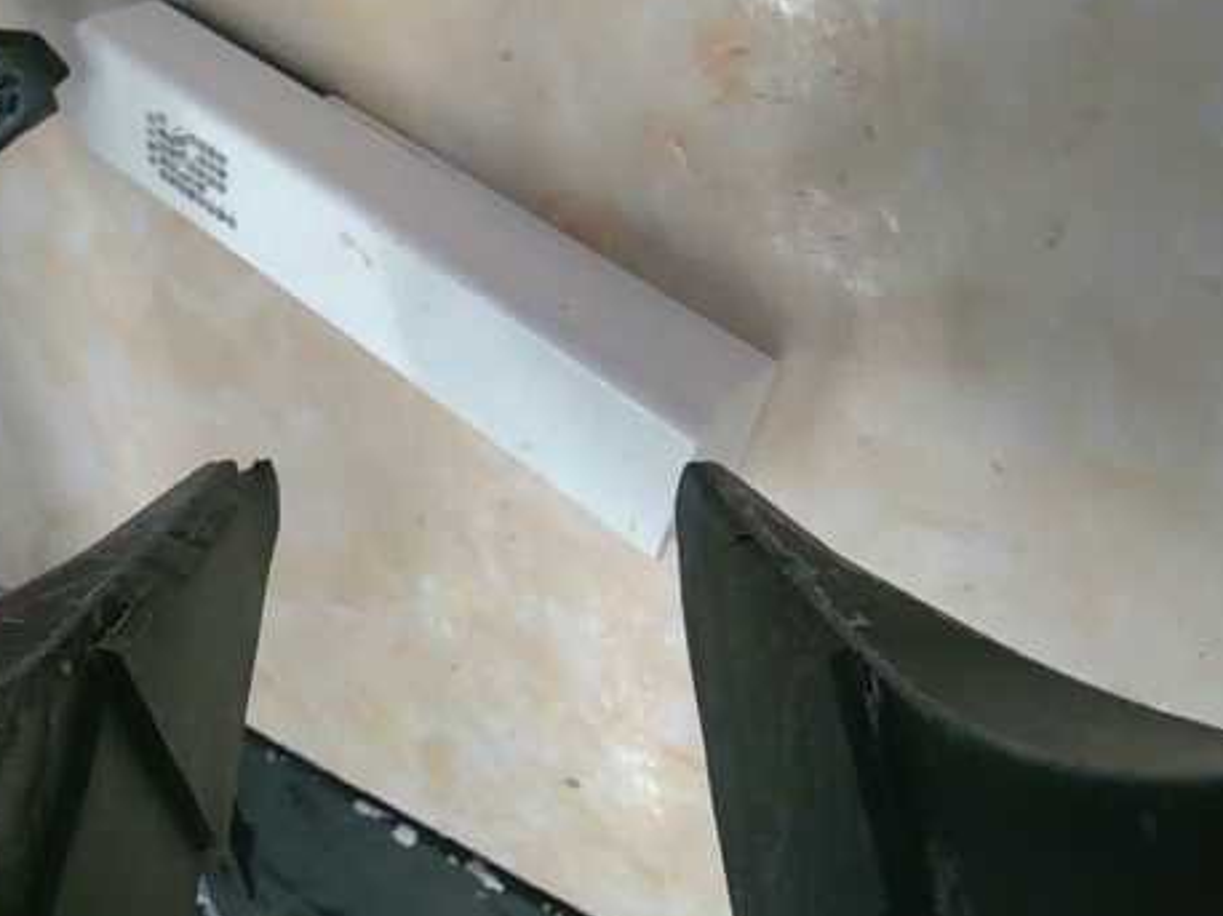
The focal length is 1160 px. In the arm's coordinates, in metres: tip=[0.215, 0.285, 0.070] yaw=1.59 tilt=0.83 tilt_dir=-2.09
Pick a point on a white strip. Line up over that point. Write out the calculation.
White strip: at (607, 385)
Where the gripper would land: (611, 395)
Gap right in the image: about 0.000 m
Gap up in the image: about 0.002 m
Image right, in the arm's axes = (cos(yaw), sin(yaw)) = (cos(1.59), sin(1.59)) = (-0.019, 1.000)
Image up, in the arm's axes = (-sin(yaw), cos(yaw)) = (-1.000, -0.019)
Move = gap right * image right + gap up * image up = 0.000 * (-0.019, 1.000) + 0.002 * (-1.000, -0.019) = (-0.002, 0.000) m
Goal = tip + move = (0.215, 0.285) + (-0.002, 0.000) = (0.213, 0.285) m
Length of the move = sqrt((-0.002)^2 + 0.000^2) = 0.002 m
Lined up before the move (within 0.02 m)? 0.002 < 0.02, so yes
